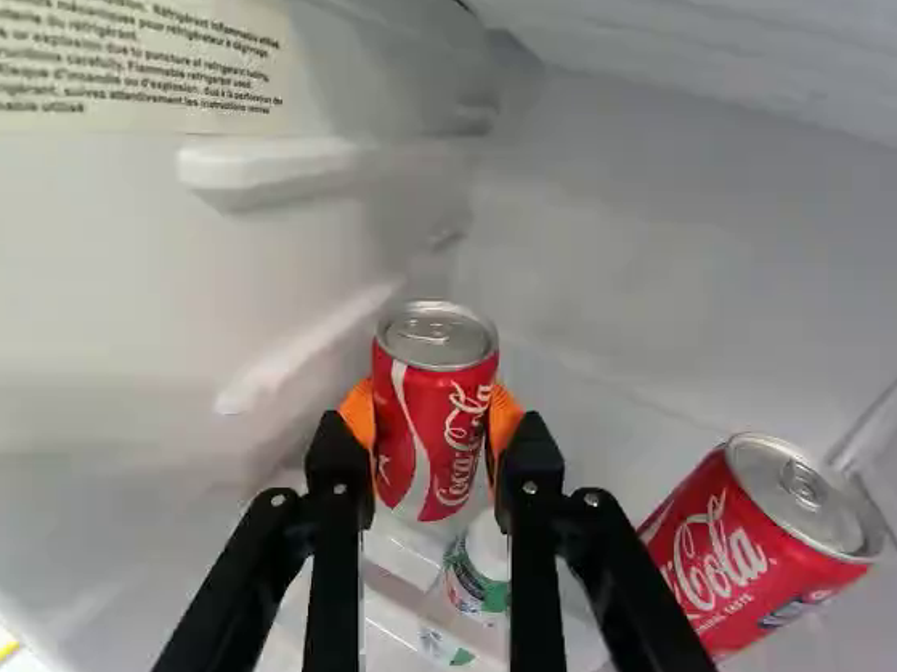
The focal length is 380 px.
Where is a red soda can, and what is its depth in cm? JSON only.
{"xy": [426, 440], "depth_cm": 16.2}
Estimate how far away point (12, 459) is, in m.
0.088
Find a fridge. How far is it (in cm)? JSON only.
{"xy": [190, 153], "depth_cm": 9.7}
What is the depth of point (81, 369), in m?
0.094
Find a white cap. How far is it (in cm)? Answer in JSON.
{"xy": [487, 544], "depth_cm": 23.5}
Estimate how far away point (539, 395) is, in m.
0.419
